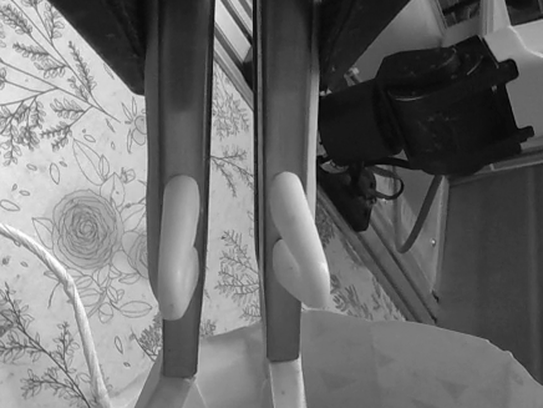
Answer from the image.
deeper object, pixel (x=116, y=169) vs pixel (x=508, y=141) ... Pixel (x=508, y=141).
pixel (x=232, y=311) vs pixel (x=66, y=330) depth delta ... 9.5 centimeters.
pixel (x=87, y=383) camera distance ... 21.7 centimeters.
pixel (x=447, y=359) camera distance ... 19.6 centimeters.
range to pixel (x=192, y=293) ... 8.2 centimeters.
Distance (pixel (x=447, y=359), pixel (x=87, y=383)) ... 15.9 centimeters.
